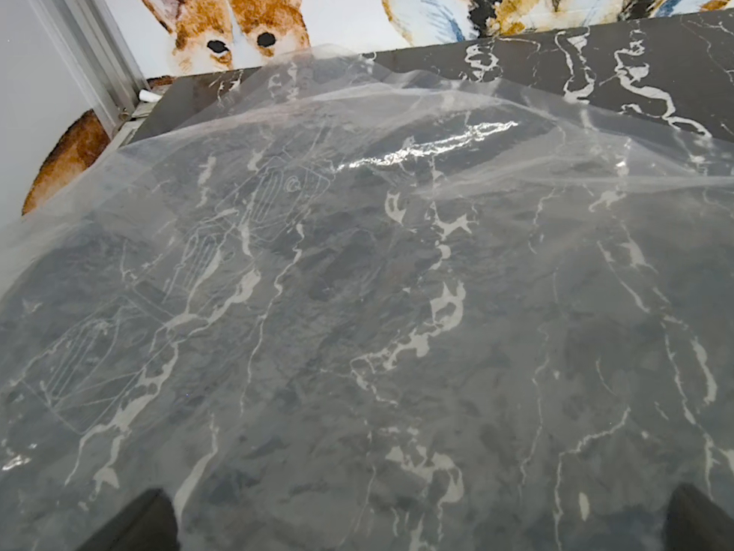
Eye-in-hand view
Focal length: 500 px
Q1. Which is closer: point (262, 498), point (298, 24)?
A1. point (262, 498)

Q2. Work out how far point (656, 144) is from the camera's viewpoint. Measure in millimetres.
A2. 267mm

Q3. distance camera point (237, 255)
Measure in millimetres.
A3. 287mm

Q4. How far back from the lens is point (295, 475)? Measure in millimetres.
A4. 198mm

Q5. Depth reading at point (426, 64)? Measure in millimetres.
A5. 389mm

